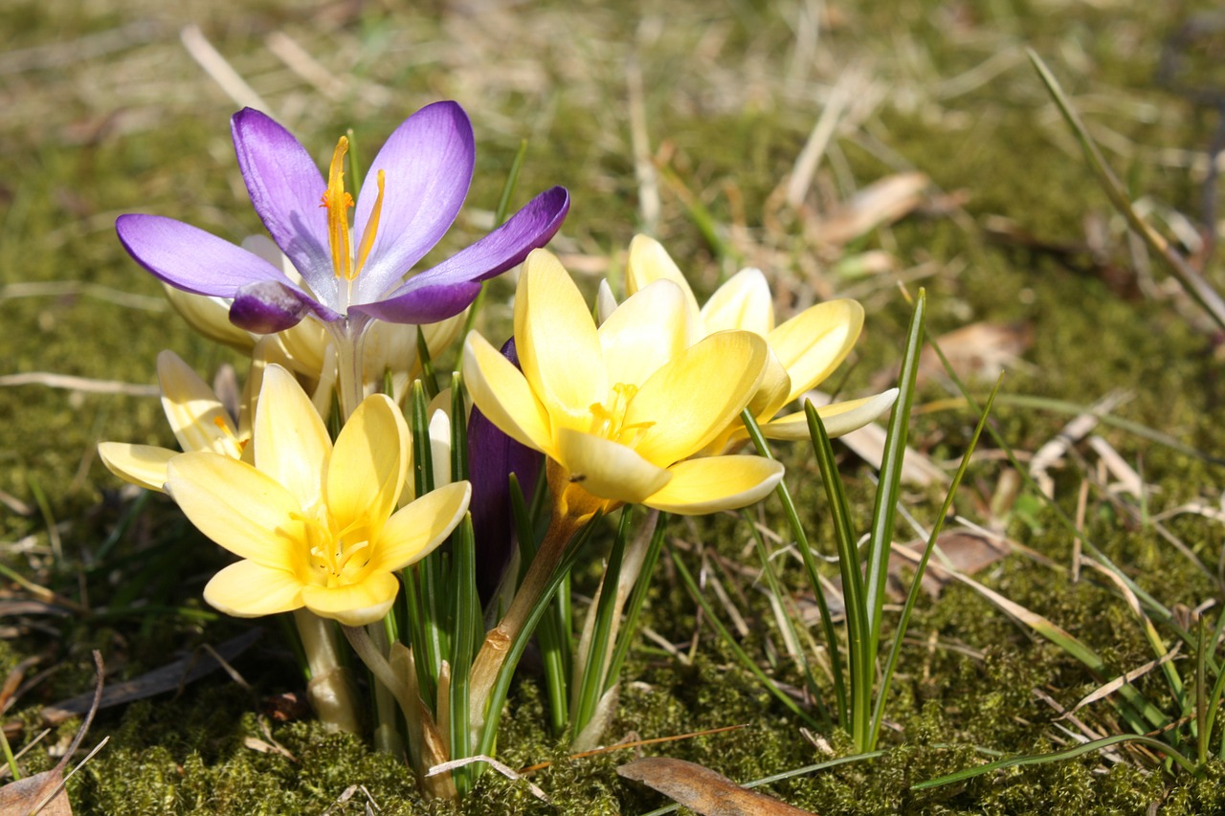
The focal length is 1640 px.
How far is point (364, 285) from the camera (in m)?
0.237
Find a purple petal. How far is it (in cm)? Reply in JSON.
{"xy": [495, 489], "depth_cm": 24.4}
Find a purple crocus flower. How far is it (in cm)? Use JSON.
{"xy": [344, 249], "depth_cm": 23.1}
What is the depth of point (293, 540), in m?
0.228
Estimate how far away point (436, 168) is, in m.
0.244
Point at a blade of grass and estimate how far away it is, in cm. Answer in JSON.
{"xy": [922, 562], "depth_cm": 24.4}
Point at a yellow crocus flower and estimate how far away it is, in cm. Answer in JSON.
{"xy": [622, 397], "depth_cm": 23.3}
